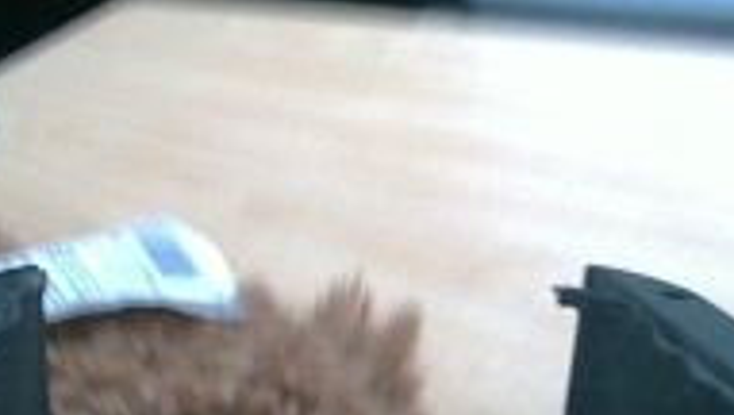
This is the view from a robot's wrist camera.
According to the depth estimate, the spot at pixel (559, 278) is 34.2 cm from the camera.
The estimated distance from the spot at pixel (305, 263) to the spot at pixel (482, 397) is 11.5 cm.
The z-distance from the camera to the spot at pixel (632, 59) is 49.5 cm.
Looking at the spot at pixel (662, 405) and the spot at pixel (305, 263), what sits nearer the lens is the spot at pixel (662, 405).
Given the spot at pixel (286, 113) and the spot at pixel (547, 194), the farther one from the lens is the spot at pixel (286, 113).
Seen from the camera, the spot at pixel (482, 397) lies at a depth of 29.2 cm.
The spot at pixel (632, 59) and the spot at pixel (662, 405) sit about 43.5 cm from each other.
